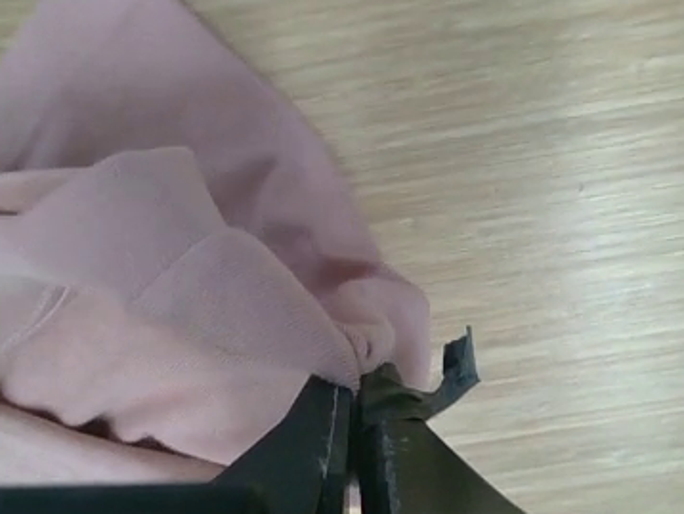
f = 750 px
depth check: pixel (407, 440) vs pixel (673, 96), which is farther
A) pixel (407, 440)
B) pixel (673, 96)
B
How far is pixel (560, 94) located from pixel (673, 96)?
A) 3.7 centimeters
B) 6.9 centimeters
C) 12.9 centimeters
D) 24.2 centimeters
A
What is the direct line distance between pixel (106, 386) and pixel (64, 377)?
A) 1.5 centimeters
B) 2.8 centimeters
A
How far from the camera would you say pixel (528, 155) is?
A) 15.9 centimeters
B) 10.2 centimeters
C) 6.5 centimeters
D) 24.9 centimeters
D
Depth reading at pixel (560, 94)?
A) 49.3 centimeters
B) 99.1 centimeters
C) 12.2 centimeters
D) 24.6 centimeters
D
